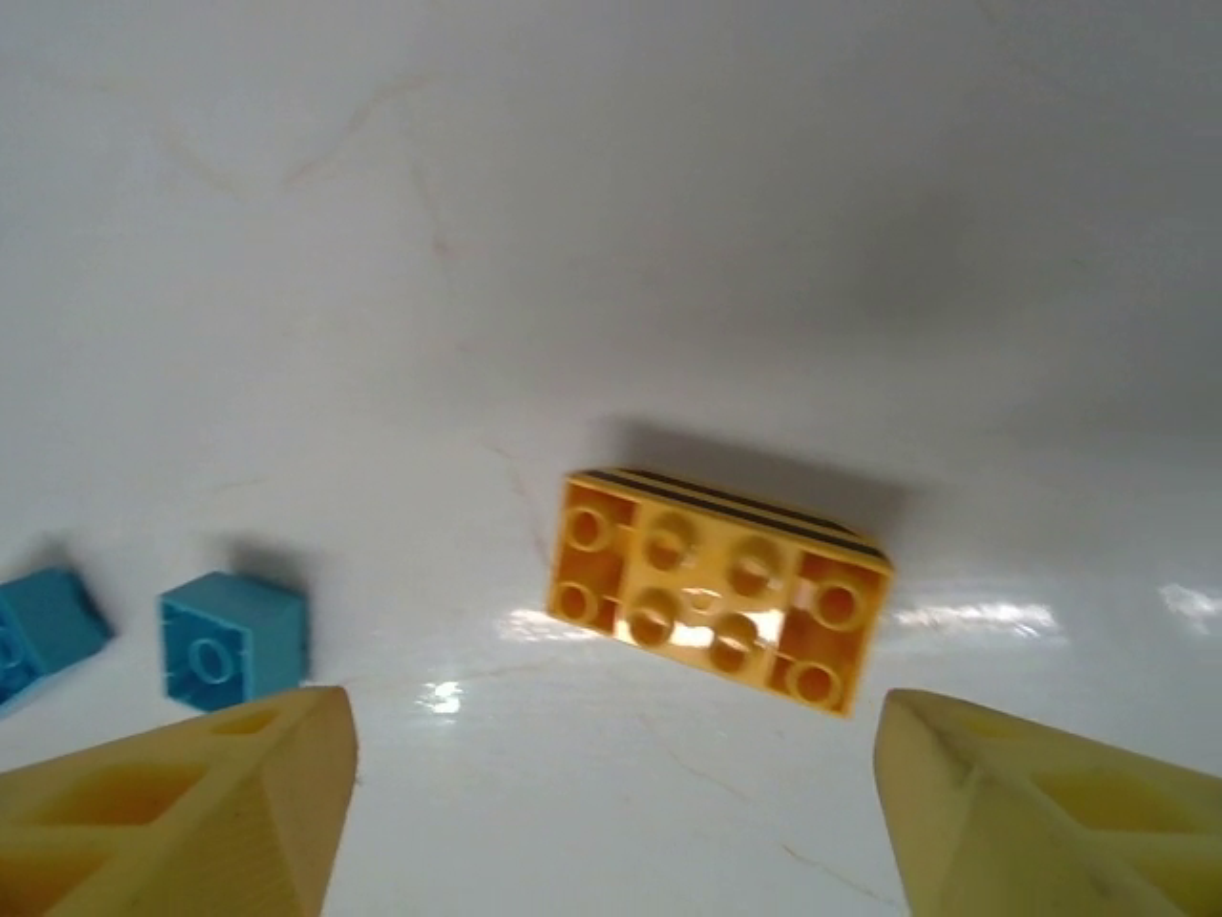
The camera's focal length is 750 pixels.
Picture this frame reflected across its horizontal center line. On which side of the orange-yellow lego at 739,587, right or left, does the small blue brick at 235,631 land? Left
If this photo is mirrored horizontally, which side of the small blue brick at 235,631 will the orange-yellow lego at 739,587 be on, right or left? Left
